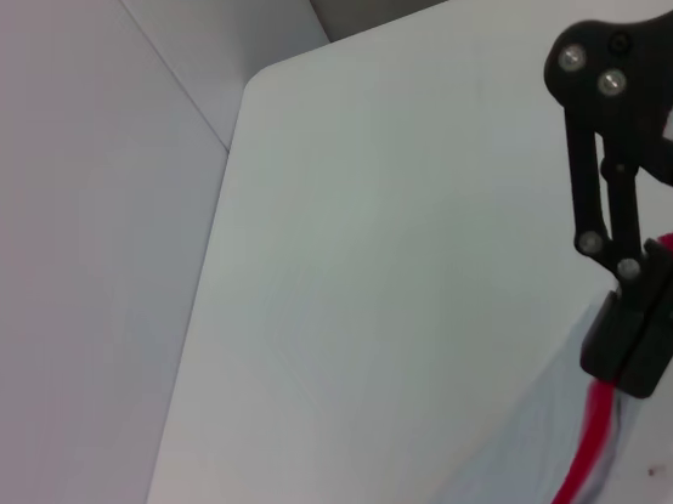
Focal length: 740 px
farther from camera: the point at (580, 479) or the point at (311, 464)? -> the point at (311, 464)
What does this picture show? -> A black jointed gripper with a red strip at its tip is over a plain white surface, with a pale bluish-grey material beneath it.
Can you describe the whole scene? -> A white surface with a rounded corner fills most of the view, next to a plain pale grey area on the left. On the right is a black gripper with metal screws and red parts. Under it lies something flat and pale bluish-grey.
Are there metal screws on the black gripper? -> Yes, several are visible.
